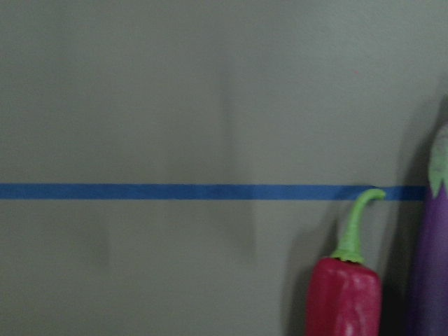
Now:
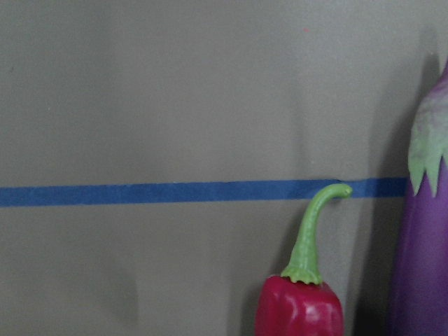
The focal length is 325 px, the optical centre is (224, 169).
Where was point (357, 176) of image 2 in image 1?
[387, 184]
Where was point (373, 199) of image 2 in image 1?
[398, 202]
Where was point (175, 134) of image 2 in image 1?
[251, 145]
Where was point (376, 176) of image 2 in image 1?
[401, 184]
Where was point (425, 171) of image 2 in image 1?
[442, 180]
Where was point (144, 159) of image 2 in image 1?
[226, 164]
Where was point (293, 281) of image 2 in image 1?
[343, 260]
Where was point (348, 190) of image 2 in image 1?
[383, 194]
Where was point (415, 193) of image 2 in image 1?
[434, 197]
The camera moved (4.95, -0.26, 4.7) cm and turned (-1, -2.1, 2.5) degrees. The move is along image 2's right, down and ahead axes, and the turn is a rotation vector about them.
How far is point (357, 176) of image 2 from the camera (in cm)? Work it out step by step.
Same point in image 1: (387, 184)
Lens distortion: small
Corrected for the turn = (387, 184) rotated by (1, 2.1, -2.5) degrees = (402, 171)
Disparity in x = 402 − 357 = 45 px
Pixels from centre = 402 − 224 = 178 px
Depth = (focal length × move right − pixels from centre × move ahead) / disparity = (325 × 4.95 − 178 × 4.7) / 45 = (1608.75 − 836.6) / 45 = 772.15 / 45 = 17.2 cm
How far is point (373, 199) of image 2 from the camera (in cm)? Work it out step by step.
Same point in image 1: (398, 202)
Lens distortion: small
Corrected for the turn = (398, 202) rotated by (1, 2.1, -2.5) degrees = (415, 189)
Disparity in x = 415 − 373 = 42 px
Pixels from centre = 415 − 224 = 191 px
Depth = (focal length × move right − pixels from centre × move ahead) / disparity = (325 × 4.95 − 191 × 4.7) / 42 = (1608.75 − 897.7) / 42 = 711.05 / 42 = 16.9 cm
